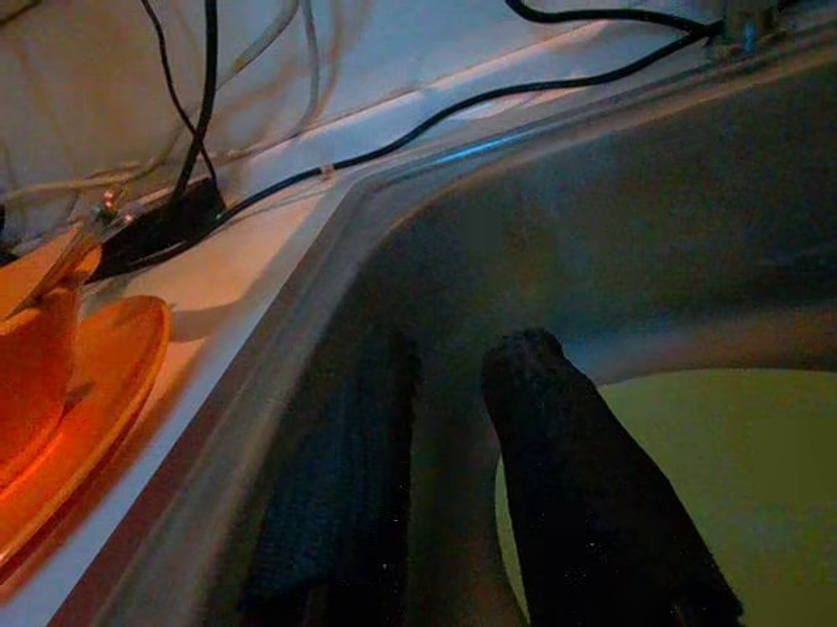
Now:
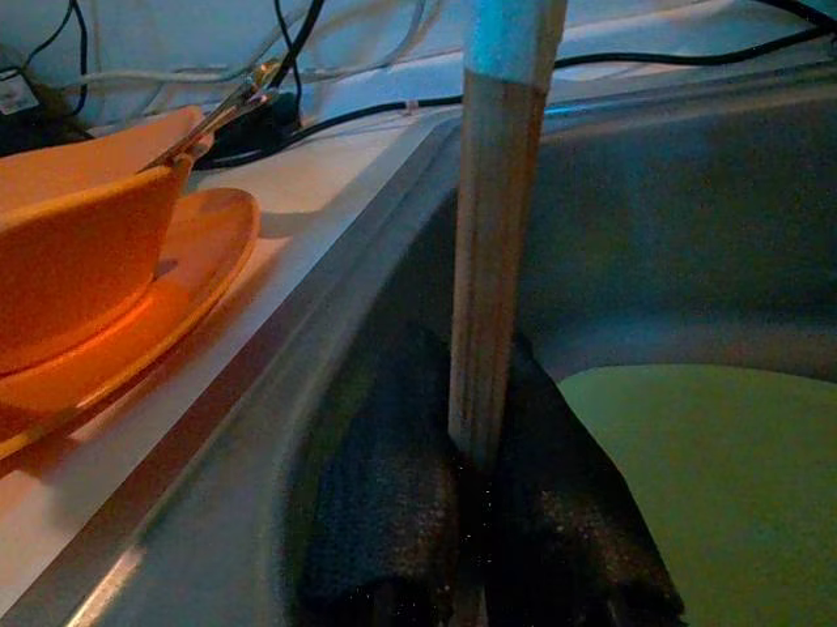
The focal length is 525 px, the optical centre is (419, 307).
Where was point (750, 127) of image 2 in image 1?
[650, 137]
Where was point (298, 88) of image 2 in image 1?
[212, 172]
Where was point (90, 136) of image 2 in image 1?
[14, 257]
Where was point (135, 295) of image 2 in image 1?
[42, 434]
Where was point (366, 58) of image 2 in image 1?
[274, 132]
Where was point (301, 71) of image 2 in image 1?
[212, 155]
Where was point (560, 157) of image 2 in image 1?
[475, 198]
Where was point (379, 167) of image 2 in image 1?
[298, 241]
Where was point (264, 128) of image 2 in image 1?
[185, 218]
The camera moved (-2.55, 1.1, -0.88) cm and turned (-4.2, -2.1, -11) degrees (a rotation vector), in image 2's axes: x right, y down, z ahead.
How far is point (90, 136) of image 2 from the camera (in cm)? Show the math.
In image 1: (14, 257)
Lens distortion: small
With the camera's turn undone = (14, 257) rotated by (4.2, 2.1, 11) degrees = (58, 146)
Disparity in x = 58 - 90 = -32 px
Pixels from centre = 58 - 419 = -361 px
Depth = (focal length * move right - pixels from centre * move ahead) / disparity = (525 * (-2.55) - (-361) * (-0.88)) / (-32) = (-1338.75 - 317.68) / (-32) = -1656.43 / (-32) = 51.8 cm
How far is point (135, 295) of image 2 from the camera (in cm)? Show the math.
In image 1: (42, 434)
Lens distortion: small
With the camera's turn undone = (42, 434) rotated by (4.2, 2.1, 11) degrees = (61, 322)
Disparity in x = 61 - 135 = -74 px
Pixels from centre = 61 - 419 = -358 px
Depth = (focal length * move right - pixels from centre * move ahead) / disparity = (525 * (-2.55) - (-358) * (-0.88)) / (-74) = (-1338.75 - 315.04) / (-74) = -1653.79 / (-74) = 22.3 cm
